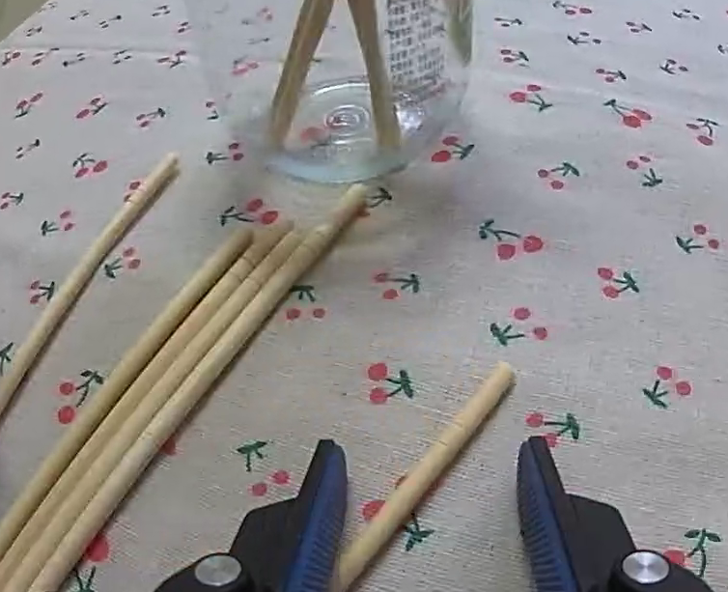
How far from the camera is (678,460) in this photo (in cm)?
12.0

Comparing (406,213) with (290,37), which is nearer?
(290,37)

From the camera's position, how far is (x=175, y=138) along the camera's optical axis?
212 millimetres

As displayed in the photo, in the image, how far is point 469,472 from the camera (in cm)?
12.6

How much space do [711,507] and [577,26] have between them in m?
0.21

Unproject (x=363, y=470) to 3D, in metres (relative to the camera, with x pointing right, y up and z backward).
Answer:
(-0.001, -0.039, -0.130)

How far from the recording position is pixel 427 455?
0.420 ft

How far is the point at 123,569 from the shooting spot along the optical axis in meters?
0.12

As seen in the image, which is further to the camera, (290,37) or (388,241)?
(388,241)

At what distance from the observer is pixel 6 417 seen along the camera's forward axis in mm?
147

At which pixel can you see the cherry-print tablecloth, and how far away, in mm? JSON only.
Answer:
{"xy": [673, 266], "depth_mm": 153}

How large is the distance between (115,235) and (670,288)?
0.17 m

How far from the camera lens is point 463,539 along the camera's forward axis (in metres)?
0.12

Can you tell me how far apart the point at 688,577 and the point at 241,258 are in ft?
0.46

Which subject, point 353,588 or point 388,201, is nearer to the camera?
point 353,588

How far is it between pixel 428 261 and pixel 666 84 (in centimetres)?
13.2

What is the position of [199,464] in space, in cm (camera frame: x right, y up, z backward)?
(-4.0, -3.9, -13.4)

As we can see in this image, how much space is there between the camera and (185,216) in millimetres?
185
